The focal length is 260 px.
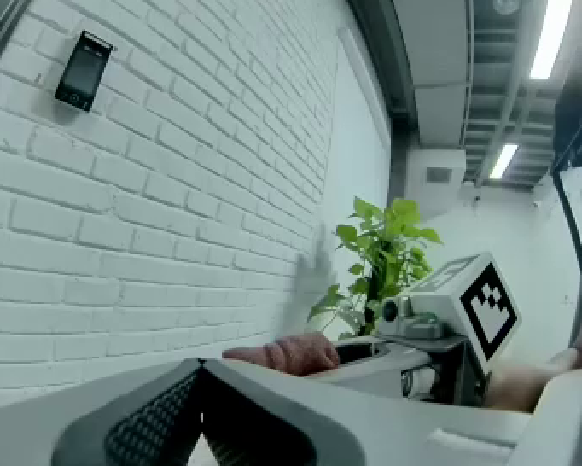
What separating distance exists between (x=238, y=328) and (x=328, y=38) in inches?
65.20

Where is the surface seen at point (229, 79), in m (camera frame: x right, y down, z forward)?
(-0.158, -0.464, 0.697)

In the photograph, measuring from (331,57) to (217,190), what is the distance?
128.1cm

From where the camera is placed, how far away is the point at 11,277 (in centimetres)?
26.1

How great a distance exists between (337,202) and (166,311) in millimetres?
1279

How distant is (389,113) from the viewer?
348.7 centimetres

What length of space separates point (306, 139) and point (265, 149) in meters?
0.352

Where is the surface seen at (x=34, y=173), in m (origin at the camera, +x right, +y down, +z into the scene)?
(-0.418, -0.109, 0.286)

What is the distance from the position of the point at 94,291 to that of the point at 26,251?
0.164m

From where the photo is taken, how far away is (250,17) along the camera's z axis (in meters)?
0.753

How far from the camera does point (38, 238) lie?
0.302 metres

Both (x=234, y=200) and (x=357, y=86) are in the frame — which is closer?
(x=234, y=200)

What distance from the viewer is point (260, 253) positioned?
3.106ft

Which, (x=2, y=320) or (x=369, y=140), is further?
(x=369, y=140)

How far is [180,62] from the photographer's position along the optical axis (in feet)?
1.748

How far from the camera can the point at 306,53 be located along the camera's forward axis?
3.740ft

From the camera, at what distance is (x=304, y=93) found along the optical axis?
1.140m

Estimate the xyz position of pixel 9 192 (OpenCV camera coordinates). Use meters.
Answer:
(-0.442, -0.073, 0.250)

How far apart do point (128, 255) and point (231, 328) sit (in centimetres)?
49.8

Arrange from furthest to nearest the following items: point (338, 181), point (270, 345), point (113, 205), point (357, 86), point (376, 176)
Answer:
point (376, 176) → point (357, 86) → point (338, 181) → point (113, 205) → point (270, 345)

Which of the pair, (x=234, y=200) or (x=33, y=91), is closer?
(x=33, y=91)

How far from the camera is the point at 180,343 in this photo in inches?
25.42

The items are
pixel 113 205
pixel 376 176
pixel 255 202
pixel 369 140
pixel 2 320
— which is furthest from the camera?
pixel 376 176
